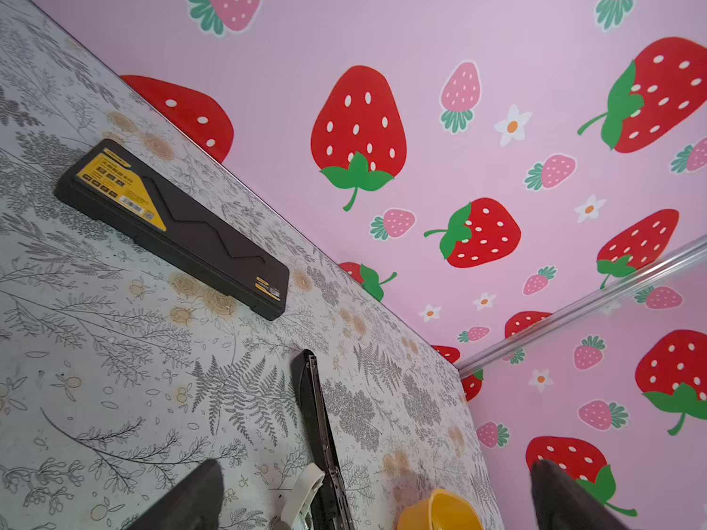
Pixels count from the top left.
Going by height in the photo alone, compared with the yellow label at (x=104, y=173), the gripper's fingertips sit lower.
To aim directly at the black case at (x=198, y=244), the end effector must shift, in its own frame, down.
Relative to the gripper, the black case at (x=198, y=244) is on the left.
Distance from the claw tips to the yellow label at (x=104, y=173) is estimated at 15.2 inches.
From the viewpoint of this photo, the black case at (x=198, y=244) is 14.5 inches away.
